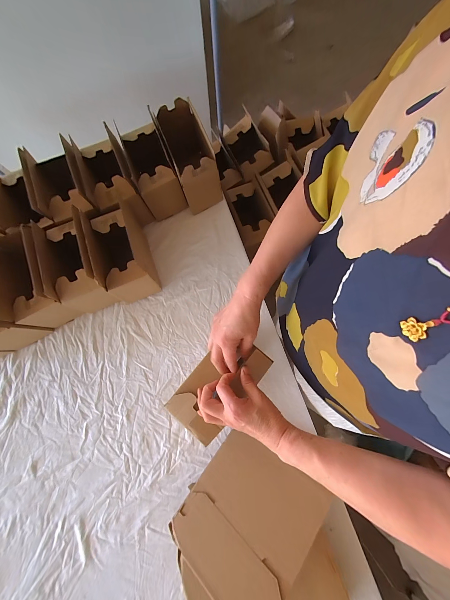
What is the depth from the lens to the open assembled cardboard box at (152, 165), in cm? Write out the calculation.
Edge pixels: (136, 129), (170, 217)
Real span across the line of sight: about 26.4 cm
Apparent span = sqrt((170 - 136)^2 + (217 - 129)^2) = 94 px
Focal length: about 240 px
Distance = focal length * real span / apparent span = 240 * 26.4 / 94 = 67.4 cm
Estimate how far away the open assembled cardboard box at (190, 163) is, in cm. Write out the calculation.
Edge pixels: (174, 101), (215, 205)
Real span across the line of sight: about 31.2 cm
Apparent span = sqrt((215 - 174)^2 + (205 - 101)^2) = 112 px
Distance = focal length * real span / apparent span = 240 * 31.2 / 112 = 66.9 cm
